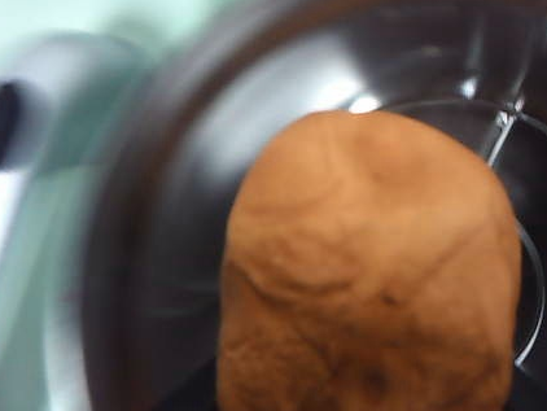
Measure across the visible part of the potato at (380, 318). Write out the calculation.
True size ~ 4.2 cm
Opposite edges: (222, 318), (513, 318)
Size in the image = 513 - 222 = 291 px
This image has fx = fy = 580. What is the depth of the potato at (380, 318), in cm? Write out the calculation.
Depth = focal length * true size / size in the image = 580 * 4.2 / 291 = 8.4 cm
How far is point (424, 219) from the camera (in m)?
0.085
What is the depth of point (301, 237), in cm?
8.3
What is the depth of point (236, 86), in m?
0.158
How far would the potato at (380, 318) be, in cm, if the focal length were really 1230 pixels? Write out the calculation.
Depth = focal length * true size / size in the image = 1230 * 4.2 / 291 = 17.8 cm
